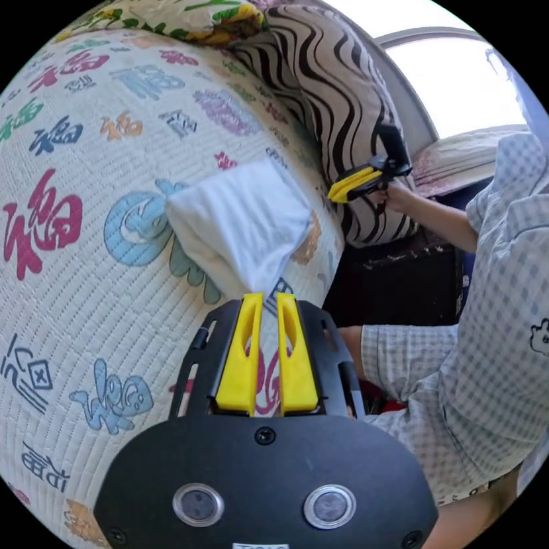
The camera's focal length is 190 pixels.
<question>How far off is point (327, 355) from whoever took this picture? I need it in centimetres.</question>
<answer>~7.5 centimetres.</answer>
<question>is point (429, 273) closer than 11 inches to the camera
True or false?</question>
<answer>False.</answer>
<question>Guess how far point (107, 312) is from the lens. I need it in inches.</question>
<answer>~4.9 inches.</answer>
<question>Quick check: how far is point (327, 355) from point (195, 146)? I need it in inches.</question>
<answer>~12.7 inches.</answer>
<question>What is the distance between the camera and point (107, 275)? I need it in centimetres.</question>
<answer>~12.9 centimetres.</answer>
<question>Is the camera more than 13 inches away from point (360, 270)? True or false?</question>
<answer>True.</answer>
